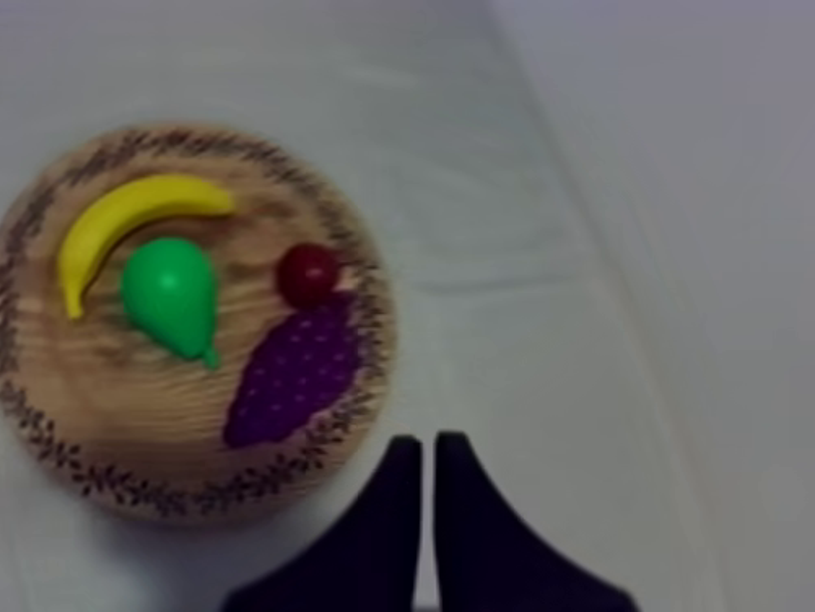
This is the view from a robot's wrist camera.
Question: Horizontally speaking, does the pear near column 171, row 297 need to move left or right to be in the middle of the image?
Answer: right

Question: Is a gripper opening of 2 cm too small to fit around the grapes near column 292, row 375? (yes/no)
Answer: Yes

Question: what move in the camera's directions, left/right, up/down and forward/back, gets the pear near column 171, row 297 to where the grapes near column 292, row 375 is? In centimetres, please. Count left and down and forward as positive.
Answer: -7.6, 4.9, 1.7

